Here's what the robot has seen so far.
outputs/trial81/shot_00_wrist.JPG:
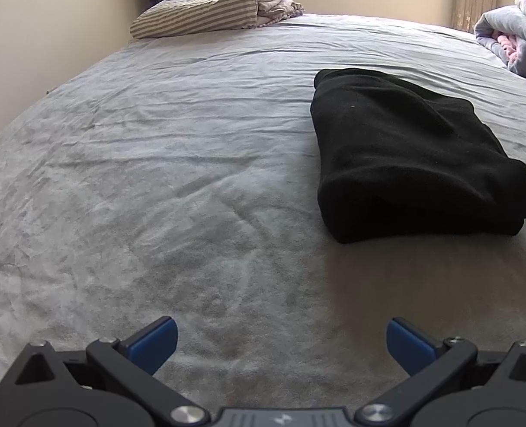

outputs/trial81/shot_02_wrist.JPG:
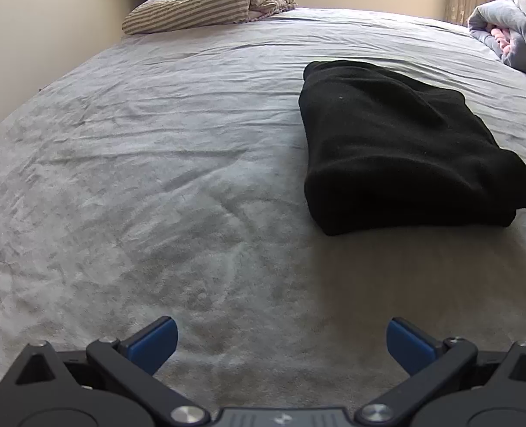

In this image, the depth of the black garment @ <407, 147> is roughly two hundred fifty-four millimetres.
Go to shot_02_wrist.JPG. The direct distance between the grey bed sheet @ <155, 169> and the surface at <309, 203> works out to one hundred ninety-four millimetres.
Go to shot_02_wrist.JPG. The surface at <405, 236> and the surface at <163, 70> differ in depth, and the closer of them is the surface at <405, 236>.
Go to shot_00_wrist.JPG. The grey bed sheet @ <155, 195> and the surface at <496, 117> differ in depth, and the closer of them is the grey bed sheet @ <155, 195>.
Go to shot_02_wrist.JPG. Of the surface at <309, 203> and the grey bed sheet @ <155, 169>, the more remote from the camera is the grey bed sheet @ <155, 169>.
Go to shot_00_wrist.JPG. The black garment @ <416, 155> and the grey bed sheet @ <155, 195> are two hundred sixty-one millimetres apart.
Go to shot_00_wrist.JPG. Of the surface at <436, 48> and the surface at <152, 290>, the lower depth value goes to the surface at <152, 290>.
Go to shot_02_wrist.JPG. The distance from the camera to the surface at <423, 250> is two hundred thirty-seven millimetres.
